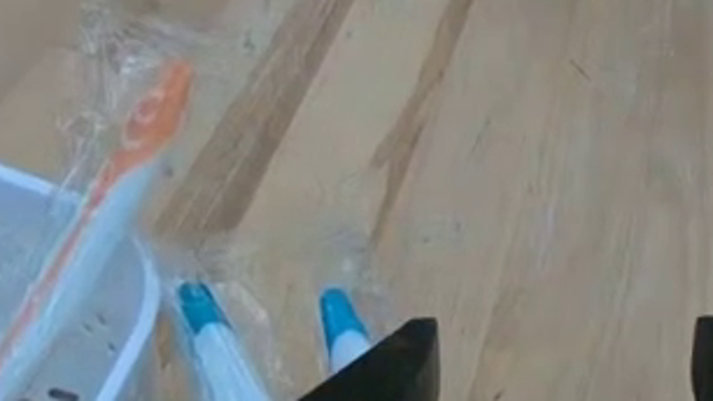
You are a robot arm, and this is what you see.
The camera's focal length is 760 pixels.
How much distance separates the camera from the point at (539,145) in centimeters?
About 30cm from the camera.
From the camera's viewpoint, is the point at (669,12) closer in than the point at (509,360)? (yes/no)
No
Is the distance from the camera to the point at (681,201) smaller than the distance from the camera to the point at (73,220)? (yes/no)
No
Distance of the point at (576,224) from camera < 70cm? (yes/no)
Yes
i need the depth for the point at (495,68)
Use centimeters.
I'd estimate 32cm.
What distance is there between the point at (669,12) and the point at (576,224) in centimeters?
It comes to 14cm.
